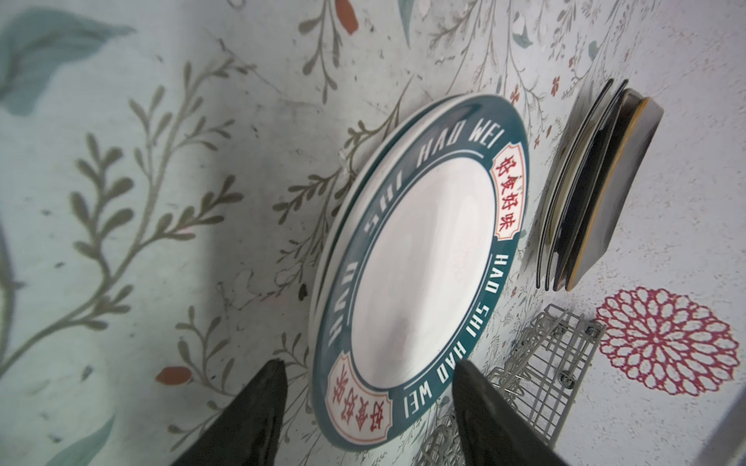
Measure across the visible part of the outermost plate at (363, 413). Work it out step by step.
Physical size ≈ 16.7 cm
Edge pixels: (326, 436), (517, 112)
Size in the image = √((517 − 326)² + (436 − 112)²) = 376 px
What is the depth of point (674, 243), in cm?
43.7
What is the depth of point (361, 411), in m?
0.129
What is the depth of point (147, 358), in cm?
8.4
